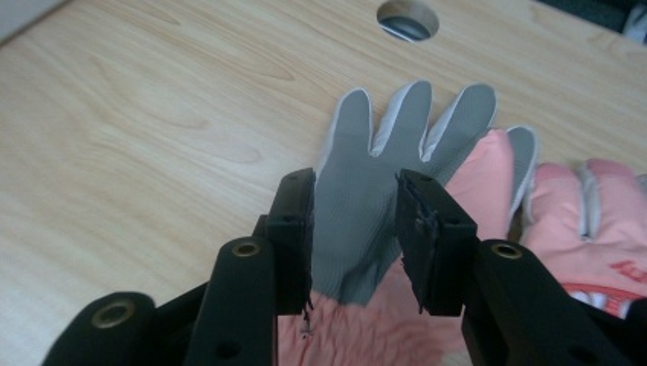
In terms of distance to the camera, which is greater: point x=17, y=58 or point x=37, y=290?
Point x=17, y=58
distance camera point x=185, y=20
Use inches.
9.6 in
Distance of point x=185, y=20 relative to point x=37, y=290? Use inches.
7.7 in
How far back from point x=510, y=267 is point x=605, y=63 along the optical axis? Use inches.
7.4 in
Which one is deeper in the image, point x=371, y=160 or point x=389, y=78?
Point x=389, y=78
